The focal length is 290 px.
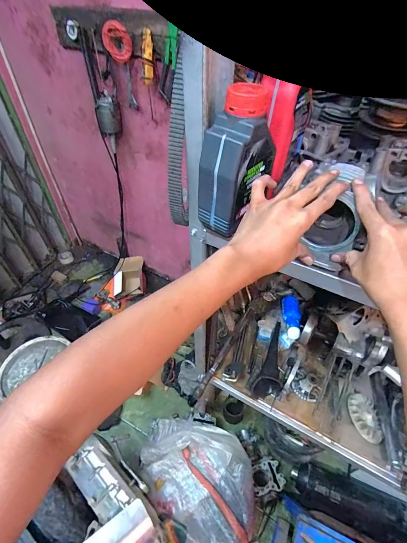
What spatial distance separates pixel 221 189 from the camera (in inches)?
15.90

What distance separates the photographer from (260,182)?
364 millimetres

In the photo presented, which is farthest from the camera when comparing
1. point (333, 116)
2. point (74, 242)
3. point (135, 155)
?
point (74, 242)

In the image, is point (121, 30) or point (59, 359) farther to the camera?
point (121, 30)

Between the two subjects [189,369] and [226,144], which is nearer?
[226,144]

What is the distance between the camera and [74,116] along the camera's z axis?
1.280 metres

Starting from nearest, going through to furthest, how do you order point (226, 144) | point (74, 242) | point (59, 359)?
point (59, 359), point (226, 144), point (74, 242)

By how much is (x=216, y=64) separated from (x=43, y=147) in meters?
1.433

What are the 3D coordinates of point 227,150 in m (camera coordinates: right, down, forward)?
(0.030, -0.152, 0.370)

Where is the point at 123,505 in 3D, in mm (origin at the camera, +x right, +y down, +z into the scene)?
(-226, 661, 796)

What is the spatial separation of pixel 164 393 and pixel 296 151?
1201 mm

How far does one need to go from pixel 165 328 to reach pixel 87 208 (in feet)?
5.274

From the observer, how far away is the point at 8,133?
138.5 centimetres

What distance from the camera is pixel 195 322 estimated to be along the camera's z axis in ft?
1.016

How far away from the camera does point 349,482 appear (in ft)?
3.266

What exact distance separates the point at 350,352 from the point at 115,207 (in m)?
1.397

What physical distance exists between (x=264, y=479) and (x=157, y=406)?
53.3 cm

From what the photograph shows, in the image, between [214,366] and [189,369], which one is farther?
[189,369]

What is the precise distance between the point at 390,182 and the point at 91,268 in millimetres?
1796

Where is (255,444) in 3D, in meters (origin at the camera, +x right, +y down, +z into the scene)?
(0.209, 0.691, 1.140)

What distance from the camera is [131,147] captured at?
124.0 centimetres

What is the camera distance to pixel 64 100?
48.29 inches

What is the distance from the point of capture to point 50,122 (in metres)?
1.361
